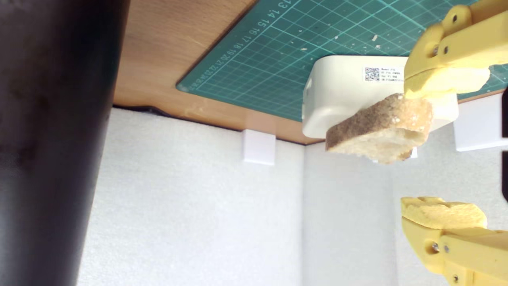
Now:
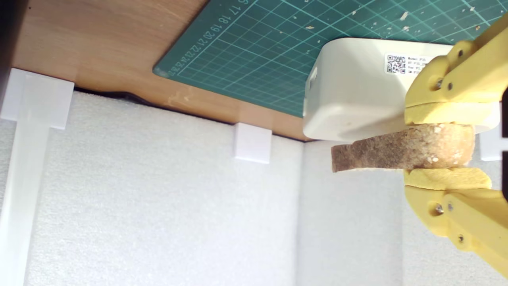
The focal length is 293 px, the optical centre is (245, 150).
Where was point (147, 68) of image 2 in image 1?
[171, 85]
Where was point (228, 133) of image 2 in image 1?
[237, 139]
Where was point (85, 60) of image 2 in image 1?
[120, 80]
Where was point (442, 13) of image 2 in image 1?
[404, 34]
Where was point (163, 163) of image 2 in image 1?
[181, 166]
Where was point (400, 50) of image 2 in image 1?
[375, 63]
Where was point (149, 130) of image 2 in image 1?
[169, 138]
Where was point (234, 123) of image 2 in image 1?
[242, 130]
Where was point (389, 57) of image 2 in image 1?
[366, 69]
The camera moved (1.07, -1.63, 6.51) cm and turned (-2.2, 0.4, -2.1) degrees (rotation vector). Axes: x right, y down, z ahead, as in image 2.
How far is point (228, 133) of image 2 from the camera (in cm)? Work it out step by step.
Match in image 1: (237, 139)
Lens distortion: small
Corrected for the turn = (237, 139) rotated by (2.2, -0.4, 2.1) degrees = (236, 127)
Shift in x = 236 − 228 = 8 px, too small to triangulate
Estimated depth ≈ 56.3 cm
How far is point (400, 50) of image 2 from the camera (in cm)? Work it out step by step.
Match in image 1: (375, 63)
Lens distortion: small
Corrected for the turn = (375, 63) rotated by (2.2, -0.4, 2.1) degrees = (377, 56)
Shift in x = 377 − 400 = -23 px
Pixels from centre = 377 − 245 = 132 px
Depth = (focal length × move right − pixels from centre × move ahead) ÷ shift = (293 × 1.07 − 132 × 6.51) ÷ (-23) = (313.51 − 859.32) ÷ (-23) = -545.81 ÷ (-23) = 23.7 cm
